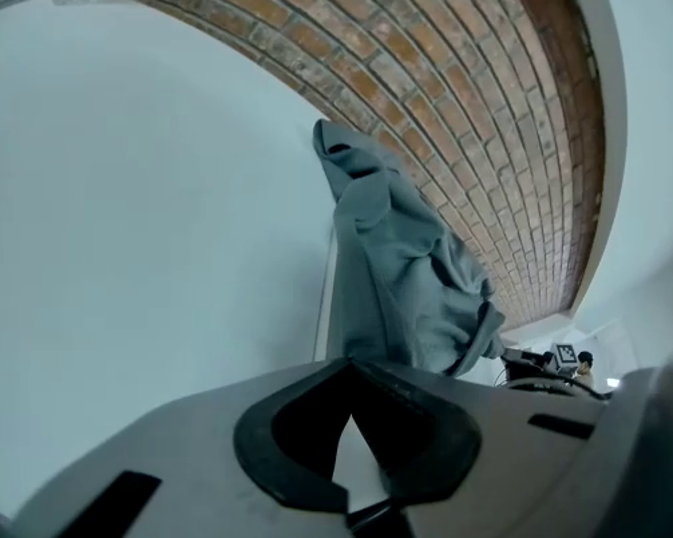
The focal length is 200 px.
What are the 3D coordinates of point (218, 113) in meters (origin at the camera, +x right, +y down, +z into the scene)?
(-0.129, -0.166, 0.167)

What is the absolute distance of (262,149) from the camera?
19.0 cm

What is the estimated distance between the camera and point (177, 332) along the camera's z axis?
90 millimetres

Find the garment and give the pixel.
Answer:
(408, 272)

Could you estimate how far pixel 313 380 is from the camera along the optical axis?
85 mm

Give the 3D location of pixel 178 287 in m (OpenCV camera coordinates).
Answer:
(-0.089, 0.011, 0.099)

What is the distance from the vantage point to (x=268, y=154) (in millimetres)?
193

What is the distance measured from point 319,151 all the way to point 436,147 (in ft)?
1.33

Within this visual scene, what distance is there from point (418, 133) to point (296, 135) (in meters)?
0.37

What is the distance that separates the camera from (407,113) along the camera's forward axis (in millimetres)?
401

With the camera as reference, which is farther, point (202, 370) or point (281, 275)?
point (281, 275)

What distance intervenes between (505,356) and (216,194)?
1.950 ft

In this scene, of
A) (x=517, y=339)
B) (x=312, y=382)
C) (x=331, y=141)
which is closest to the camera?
(x=312, y=382)

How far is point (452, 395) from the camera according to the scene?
0.07 metres

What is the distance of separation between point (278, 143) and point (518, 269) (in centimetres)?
133.3

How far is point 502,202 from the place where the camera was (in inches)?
22.92

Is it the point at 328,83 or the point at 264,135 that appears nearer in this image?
the point at 264,135

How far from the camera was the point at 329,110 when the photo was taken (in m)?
0.41
